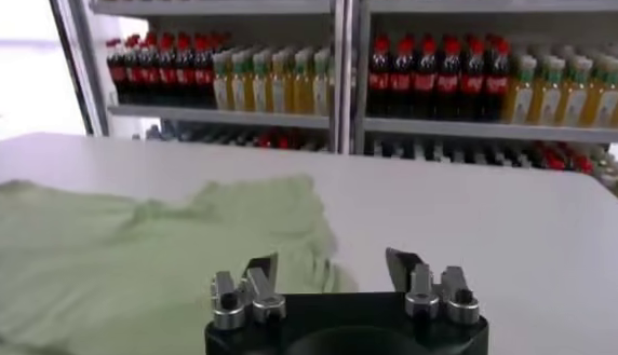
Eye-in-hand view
- Is the spot at x=121, y=200 less than 38 cm out from the lens? Yes or no?
= no
- Less than 63 cm from the camera: is that where the spot at x=598, y=294 is? Yes or no?
= yes
- Of the spot at x=426, y=255 and the spot at x=284, y=99, which lies nearer to the camera?
= spot at x=426, y=255
- How far is the spot at x=566, y=163 from where the picture was taken in centimetres?
= 111.4
- The spot at x=390, y=68 is how far from the camera in centimetres?
= 113.3
- Using depth, how far is the spot at x=566, y=163 from the spot at x=284, y=99 in centimetres?
= 95.2
